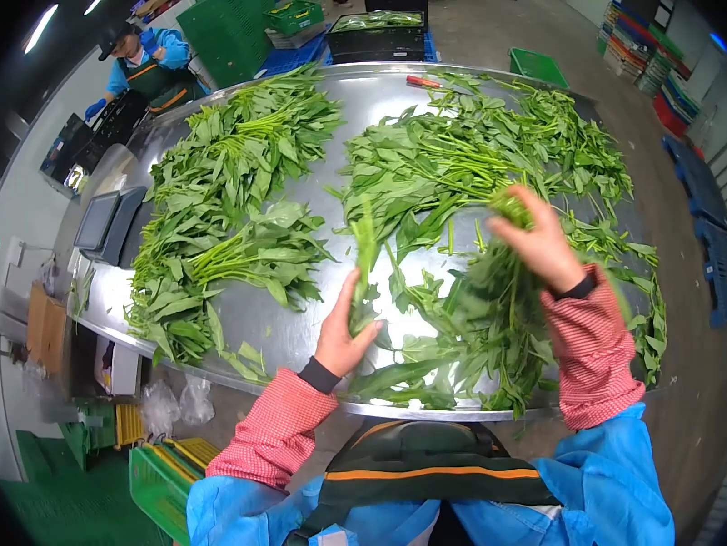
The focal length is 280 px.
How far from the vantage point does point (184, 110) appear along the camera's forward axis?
3.729 feet

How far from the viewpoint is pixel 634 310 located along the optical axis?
442 mm

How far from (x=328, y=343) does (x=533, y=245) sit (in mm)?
275

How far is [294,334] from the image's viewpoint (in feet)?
1.881

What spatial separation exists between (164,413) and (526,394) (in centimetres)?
208.6

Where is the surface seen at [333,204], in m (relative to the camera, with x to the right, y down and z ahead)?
(-0.072, -0.166, 0.655)

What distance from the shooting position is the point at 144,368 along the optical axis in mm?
1390

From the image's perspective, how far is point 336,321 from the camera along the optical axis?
0.354 m

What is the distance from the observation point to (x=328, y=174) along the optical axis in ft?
2.305

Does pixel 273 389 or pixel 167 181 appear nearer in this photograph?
pixel 273 389

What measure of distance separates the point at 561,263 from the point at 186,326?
730mm

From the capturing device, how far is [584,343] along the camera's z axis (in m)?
0.221

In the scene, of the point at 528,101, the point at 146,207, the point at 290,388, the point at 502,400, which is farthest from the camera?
the point at 146,207

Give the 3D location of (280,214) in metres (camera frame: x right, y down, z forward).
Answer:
(-0.191, -0.135, 0.613)

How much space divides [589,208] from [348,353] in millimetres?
735

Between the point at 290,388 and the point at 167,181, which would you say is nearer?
the point at 290,388

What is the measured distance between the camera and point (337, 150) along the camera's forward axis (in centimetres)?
72.0

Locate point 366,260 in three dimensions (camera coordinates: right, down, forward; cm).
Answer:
(0.4, -1.6, 35.3)

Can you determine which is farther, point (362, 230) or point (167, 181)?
point (167, 181)

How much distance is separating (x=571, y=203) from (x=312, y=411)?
2.541 ft

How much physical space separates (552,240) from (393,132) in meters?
0.544

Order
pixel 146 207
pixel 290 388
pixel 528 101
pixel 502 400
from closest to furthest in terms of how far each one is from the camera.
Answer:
pixel 290 388 < pixel 502 400 < pixel 528 101 < pixel 146 207

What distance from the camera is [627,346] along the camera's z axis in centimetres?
19.5
